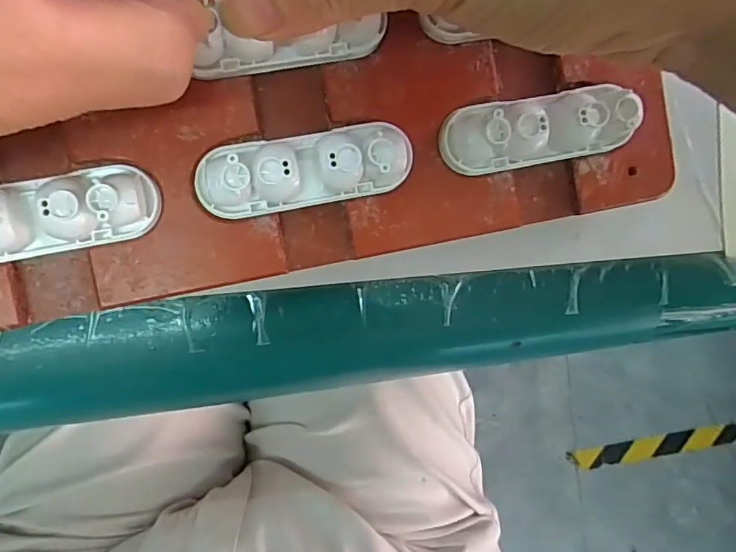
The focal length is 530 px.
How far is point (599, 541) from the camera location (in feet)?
3.92

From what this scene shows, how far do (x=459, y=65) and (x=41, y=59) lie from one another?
11.7 cm

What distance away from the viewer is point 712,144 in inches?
7.93

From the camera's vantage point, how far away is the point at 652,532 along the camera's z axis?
48.44 inches

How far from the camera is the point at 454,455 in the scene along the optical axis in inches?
14.73

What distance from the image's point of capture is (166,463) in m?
0.33

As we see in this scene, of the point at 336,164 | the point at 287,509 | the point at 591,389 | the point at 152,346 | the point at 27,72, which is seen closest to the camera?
the point at 27,72

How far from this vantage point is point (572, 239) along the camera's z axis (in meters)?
0.20

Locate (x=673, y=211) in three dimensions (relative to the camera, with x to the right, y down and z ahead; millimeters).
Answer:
(111, -24, 202)

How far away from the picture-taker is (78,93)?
93mm

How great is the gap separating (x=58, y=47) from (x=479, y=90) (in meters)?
0.12

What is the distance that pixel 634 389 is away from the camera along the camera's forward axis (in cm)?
118.1

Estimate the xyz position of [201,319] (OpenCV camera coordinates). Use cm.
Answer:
(-5.4, 1.4, 17.2)

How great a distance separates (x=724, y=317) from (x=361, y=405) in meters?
0.20

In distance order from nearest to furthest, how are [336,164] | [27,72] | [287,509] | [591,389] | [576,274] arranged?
1. [27,72]
2. [336,164]
3. [576,274]
4. [287,509]
5. [591,389]

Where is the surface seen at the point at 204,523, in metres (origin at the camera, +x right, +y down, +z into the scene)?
(-0.095, 0.142, 0.310)

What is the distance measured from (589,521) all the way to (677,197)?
3.861 ft

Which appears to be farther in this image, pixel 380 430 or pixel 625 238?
pixel 380 430

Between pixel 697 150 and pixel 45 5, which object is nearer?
pixel 45 5

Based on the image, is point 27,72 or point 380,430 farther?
point 380,430

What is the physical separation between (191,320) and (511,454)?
3.635 ft

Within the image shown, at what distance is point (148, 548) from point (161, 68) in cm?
28.8

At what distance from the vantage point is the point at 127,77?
98mm
